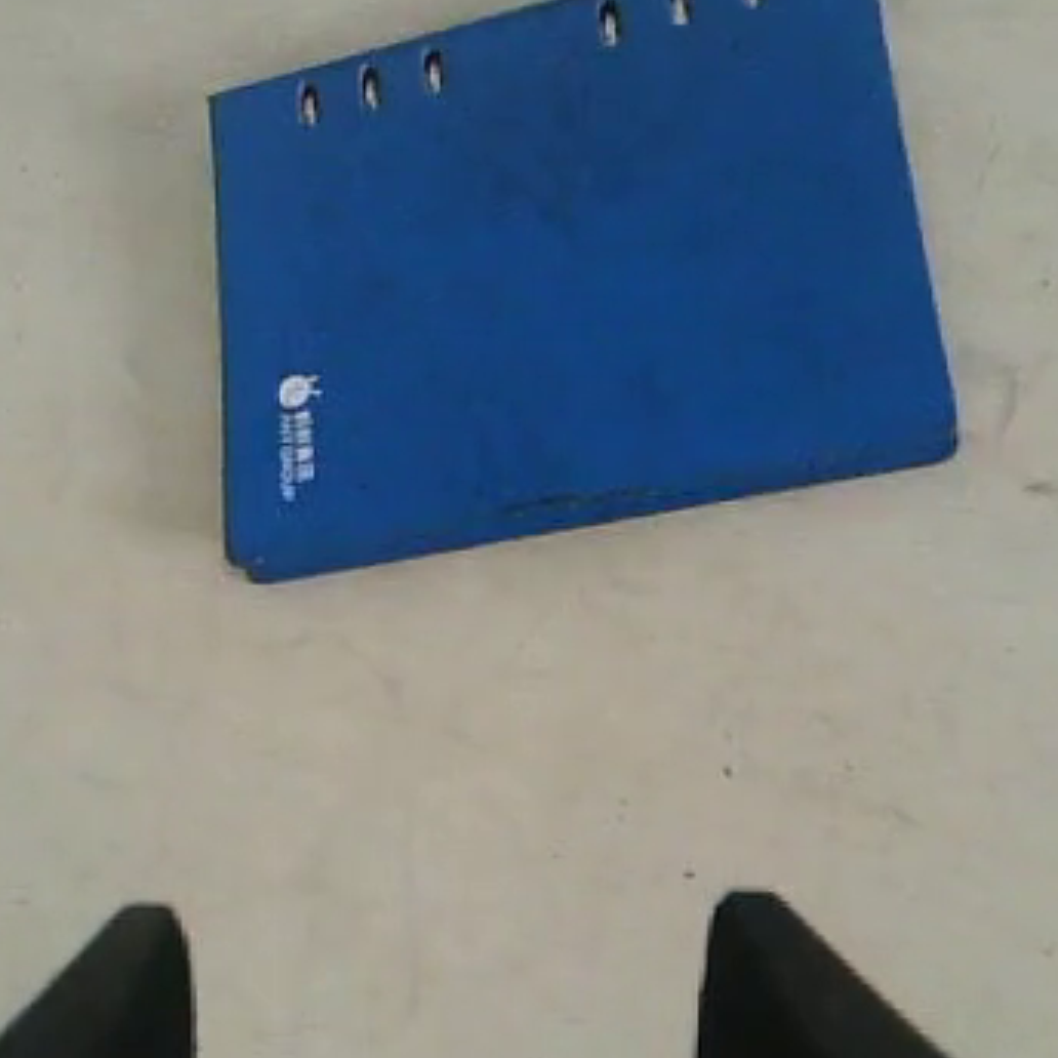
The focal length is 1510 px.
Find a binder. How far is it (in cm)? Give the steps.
Location: (567, 262)
Opposite edges: (224, 312), (911, 187)
Size in the image = √((911 - 224)² + (312 - 187)²) = 698 px
Actual size ≈ 18.7 cm
Depth = focal length · actual size / size in the image = 1510 · 18.7 / 698 = 40.5 cm
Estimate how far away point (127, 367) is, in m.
0.466
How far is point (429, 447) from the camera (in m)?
0.399
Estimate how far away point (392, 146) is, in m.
0.429
